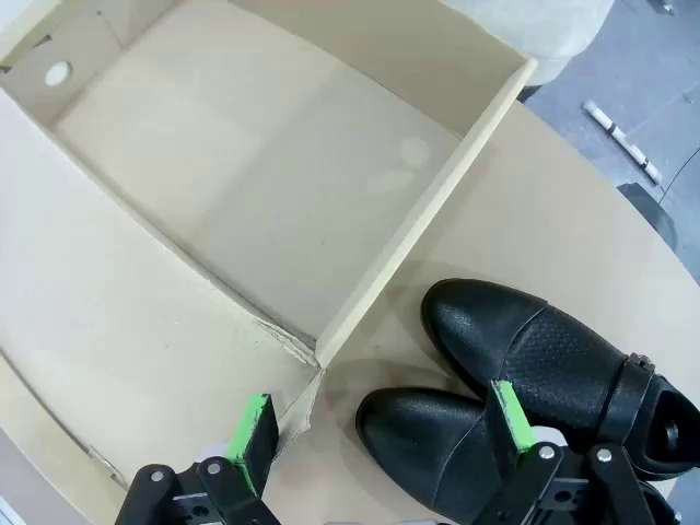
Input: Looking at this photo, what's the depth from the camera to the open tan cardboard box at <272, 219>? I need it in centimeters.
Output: about 28.5 cm
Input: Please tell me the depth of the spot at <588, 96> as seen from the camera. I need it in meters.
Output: about 1.380 m
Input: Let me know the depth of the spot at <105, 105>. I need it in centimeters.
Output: about 28.8 cm
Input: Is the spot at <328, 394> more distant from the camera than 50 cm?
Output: no
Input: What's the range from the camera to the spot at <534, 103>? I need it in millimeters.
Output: about 1342 mm
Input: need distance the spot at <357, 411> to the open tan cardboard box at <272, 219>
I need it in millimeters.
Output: about 151 mm
